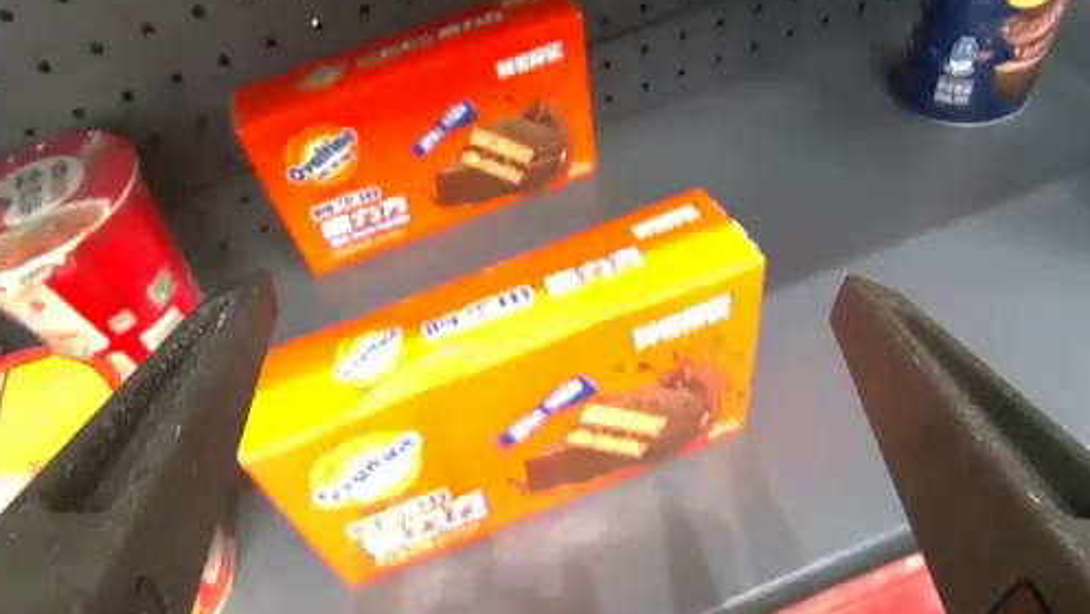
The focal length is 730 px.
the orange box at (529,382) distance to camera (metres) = 0.232
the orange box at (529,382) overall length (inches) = 6.7
